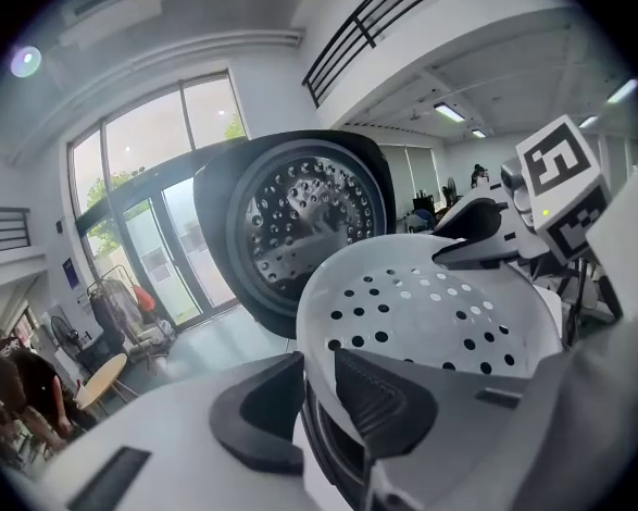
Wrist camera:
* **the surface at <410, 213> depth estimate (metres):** 4.01
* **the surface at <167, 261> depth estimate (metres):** 2.08
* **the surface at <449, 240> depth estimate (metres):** 0.18
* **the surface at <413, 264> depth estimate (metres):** 0.20
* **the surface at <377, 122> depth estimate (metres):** 2.84
